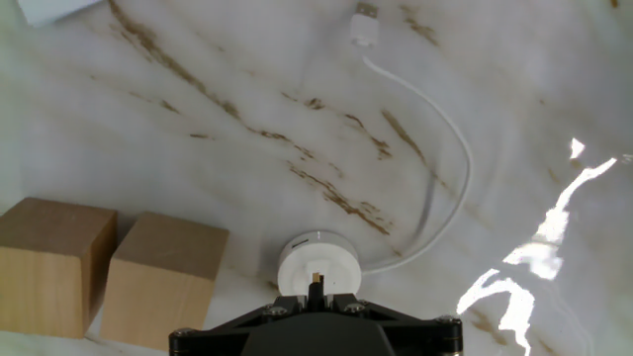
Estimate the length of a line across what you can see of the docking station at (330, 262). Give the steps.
Actual span ≈ 5.5 cm
Endpoints: (279, 264), (358, 261)
Apparent span = √((358 - 279)² + (264 - 261)²) = 79 px
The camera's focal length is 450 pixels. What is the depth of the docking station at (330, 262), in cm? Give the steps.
Depth = focal length × actual span / apparent span = 450 × 5.5 / 79 = 31.3 cm
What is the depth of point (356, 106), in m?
0.285
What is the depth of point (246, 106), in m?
0.281
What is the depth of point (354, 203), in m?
0.312
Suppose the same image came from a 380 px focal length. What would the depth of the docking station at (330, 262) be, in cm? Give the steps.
Depth = focal length × actual span / apparent span = 380 × 5.5 / 79 = 26.5 cm
